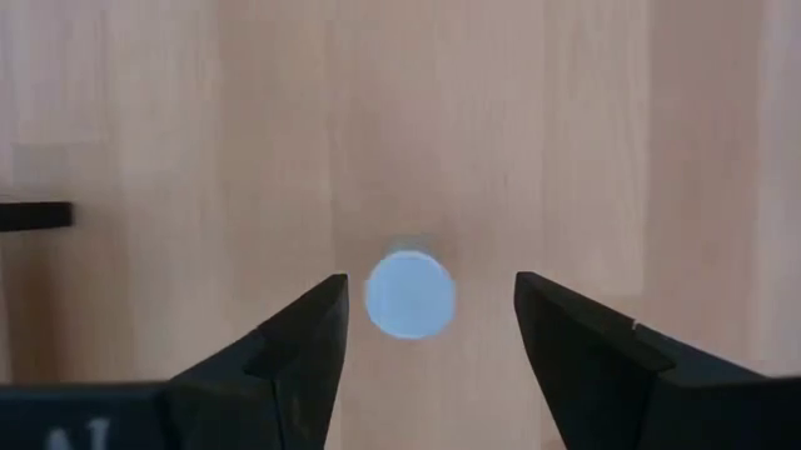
Q1. If the box drawn around the short dark strip is expanded until it covers the round white cap seen at [409, 296] too, which vertical edge of the box stays where it was, the right or left one? Answer in JSON.
A1. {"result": "left"}

Q2. To set a block down between the short dark strip and the round white cap seen at [409, 296] in the image, which side of the short dark strip should it go on, right or left? Answer in JSON.
A2. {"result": "right"}

Q3. If a level laser beam moves upward across the image from its bottom, which of the round white cap seen at [409, 296] or the short dark strip does it cross first? Answer in JSON.
A3. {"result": "the round white cap"}

